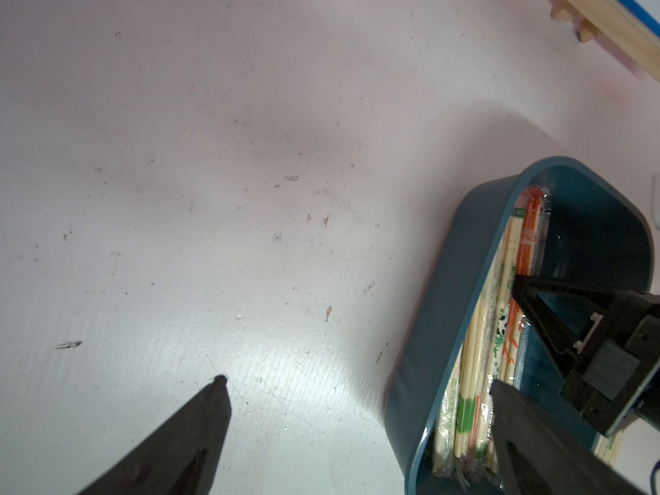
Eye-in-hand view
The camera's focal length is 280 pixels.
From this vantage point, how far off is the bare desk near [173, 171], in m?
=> 0.171
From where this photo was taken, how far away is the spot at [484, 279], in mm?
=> 157
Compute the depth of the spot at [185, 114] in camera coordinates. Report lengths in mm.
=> 169
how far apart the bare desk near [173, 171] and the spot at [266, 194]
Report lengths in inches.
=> 2.1
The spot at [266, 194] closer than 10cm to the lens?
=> no
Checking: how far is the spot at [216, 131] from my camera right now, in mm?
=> 174
